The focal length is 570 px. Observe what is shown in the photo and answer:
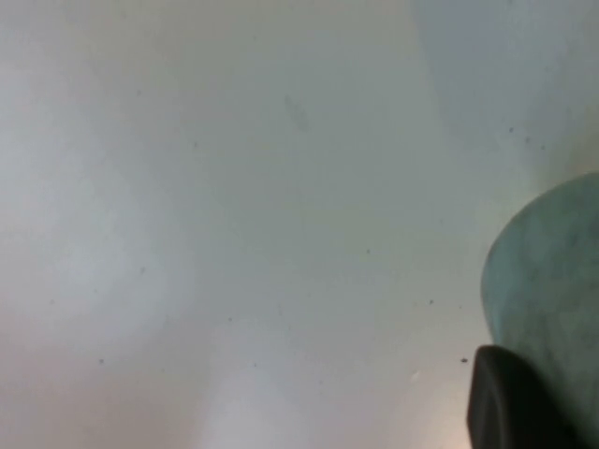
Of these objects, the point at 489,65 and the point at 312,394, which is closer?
the point at 489,65

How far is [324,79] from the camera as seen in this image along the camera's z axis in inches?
6.75

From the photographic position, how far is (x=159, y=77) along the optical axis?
0.575 feet

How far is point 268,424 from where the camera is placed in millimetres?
247

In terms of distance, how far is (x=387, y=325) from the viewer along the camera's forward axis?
0.710 feet

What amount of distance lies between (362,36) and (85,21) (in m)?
0.08

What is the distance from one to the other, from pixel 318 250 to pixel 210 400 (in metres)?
0.09

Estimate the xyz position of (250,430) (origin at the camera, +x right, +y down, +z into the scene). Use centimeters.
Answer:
(-2.1, 8.5, 25.0)

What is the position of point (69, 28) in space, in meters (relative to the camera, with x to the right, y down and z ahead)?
(-0.068, -0.062, 0.170)

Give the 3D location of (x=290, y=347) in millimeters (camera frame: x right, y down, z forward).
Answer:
(-3, 44, 225)

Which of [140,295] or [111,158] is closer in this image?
[111,158]

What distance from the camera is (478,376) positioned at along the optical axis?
4.39 inches

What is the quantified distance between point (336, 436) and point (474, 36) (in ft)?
0.56

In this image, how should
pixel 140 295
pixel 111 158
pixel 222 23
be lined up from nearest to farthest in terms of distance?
pixel 222 23 < pixel 111 158 < pixel 140 295

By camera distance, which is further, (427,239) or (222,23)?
(427,239)

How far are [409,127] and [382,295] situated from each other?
6.4cm

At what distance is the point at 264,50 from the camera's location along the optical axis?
0.554 ft

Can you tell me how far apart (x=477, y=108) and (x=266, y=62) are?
66 mm

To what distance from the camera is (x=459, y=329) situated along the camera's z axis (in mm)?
215

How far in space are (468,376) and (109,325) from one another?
0.14 m

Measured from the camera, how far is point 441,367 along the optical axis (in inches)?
8.83

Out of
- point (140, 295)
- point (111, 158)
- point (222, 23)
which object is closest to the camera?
point (222, 23)

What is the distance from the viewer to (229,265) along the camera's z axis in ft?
0.68
